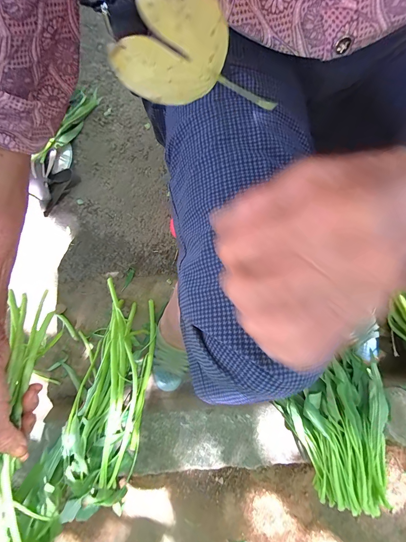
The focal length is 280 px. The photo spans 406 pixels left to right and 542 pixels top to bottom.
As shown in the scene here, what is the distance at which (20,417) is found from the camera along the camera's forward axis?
279 millimetres

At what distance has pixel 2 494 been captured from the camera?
0.252 metres

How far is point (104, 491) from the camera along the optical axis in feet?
1.412

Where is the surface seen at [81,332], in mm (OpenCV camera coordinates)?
(-272, 136, 615)

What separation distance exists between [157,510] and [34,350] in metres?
0.439

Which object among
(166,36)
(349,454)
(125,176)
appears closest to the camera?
(166,36)

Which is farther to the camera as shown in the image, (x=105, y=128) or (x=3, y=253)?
(x=105, y=128)

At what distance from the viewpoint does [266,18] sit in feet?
0.643

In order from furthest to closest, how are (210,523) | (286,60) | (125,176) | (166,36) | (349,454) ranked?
1. (125,176)
2. (210,523)
3. (349,454)
4. (286,60)
5. (166,36)

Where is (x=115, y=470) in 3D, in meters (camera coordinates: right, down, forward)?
(-0.135, 0.307, 0.428)

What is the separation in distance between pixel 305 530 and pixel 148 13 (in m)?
0.775

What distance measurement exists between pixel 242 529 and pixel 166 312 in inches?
17.05

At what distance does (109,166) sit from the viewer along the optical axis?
0.680m

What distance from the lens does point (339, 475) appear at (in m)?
0.394

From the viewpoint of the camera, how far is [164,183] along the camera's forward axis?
67.1 centimetres

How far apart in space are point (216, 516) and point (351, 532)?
10.13 inches

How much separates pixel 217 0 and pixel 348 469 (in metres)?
0.532

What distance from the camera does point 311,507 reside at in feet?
1.754

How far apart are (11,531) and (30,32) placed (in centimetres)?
41.1

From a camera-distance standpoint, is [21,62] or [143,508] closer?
[21,62]

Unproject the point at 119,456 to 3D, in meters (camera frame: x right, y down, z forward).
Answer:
(-0.130, 0.287, 0.430)

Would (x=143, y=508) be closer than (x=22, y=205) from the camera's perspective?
No

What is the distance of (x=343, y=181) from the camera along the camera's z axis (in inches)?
5.12
